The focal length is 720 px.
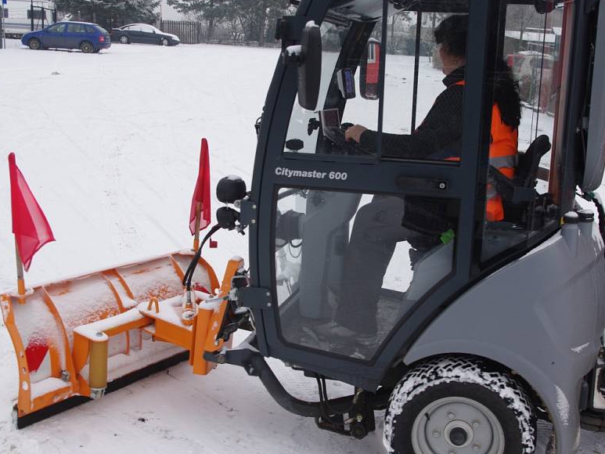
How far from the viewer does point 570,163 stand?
3.08 m

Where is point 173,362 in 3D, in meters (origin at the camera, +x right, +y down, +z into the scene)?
(-0.76, 0.80, 4.25)

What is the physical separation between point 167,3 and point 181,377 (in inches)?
1846

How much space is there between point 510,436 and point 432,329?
0.54m

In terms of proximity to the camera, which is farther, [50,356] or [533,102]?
[50,356]

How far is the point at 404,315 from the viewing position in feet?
9.96

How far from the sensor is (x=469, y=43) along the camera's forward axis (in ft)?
8.95

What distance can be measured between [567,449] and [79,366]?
234 cm

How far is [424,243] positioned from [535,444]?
43.8 inches

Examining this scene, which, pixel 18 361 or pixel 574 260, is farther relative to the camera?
pixel 18 361

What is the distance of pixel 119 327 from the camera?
3.78m

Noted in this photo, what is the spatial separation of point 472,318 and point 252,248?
1.01 meters

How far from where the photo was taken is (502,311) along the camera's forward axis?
9.34ft

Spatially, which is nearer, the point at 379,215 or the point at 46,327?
the point at 379,215

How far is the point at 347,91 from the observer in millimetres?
3075

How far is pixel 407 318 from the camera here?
3.02 metres

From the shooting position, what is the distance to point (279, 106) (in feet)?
9.96

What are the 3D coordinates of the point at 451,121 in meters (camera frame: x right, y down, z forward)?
(0.59, -0.42, 2.83)

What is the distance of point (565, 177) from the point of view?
121 inches

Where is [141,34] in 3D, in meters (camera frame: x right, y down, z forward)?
(-7.20, -8.58, 32.10)

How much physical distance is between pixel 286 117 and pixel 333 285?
0.77 metres
